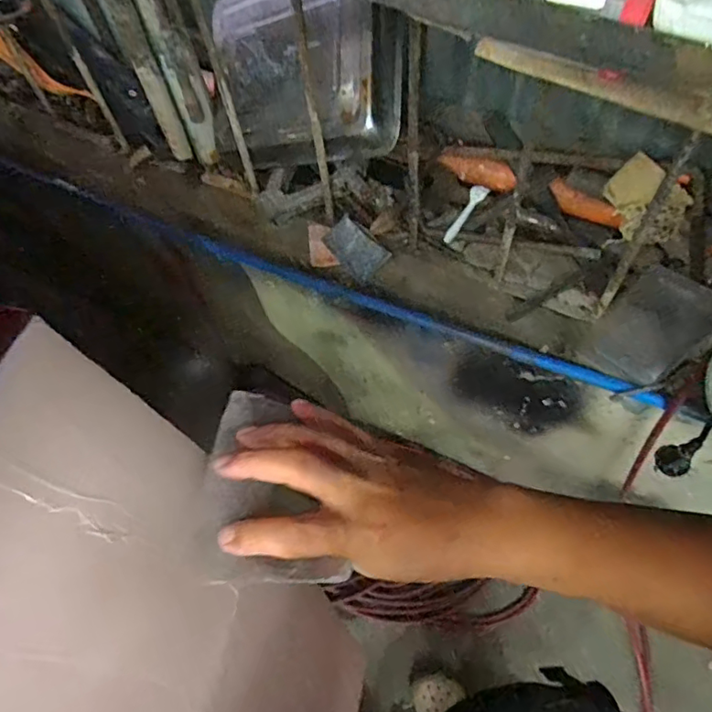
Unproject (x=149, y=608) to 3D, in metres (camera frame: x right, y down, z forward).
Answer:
(-0.116, 0.142, 0.319)

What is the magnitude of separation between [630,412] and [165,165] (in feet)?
3.119

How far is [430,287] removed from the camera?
0.947 m

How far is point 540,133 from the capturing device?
902 millimetres

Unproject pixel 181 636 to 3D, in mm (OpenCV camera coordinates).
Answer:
(-100, 160, 323)

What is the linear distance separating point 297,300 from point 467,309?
393 millimetres

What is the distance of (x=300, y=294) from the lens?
1.136m

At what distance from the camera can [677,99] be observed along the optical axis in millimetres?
319

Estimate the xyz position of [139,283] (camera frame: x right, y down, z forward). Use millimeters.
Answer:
(-561, -189, 1465)

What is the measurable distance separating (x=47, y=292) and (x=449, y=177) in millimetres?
1059

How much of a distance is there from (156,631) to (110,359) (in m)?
1.327

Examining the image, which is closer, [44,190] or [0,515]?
[0,515]

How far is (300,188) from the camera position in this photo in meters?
0.961

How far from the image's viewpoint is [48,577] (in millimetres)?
294

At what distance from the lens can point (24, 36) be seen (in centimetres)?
101.5

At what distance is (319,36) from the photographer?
782 mm

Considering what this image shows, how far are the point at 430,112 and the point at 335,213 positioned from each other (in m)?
0.229

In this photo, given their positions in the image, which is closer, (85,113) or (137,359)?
(85,113)

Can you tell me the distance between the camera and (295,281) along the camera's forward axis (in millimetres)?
1094

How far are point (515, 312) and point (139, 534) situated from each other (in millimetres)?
688

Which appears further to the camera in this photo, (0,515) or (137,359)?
(137,359)

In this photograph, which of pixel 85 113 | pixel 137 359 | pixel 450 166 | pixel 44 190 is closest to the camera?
pixel 450 166

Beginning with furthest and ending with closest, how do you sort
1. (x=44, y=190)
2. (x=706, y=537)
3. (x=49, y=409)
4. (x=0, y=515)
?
(x=44, y=190) > (x=706, y=537) > (x=49, y=409) > (x=0, y=515)
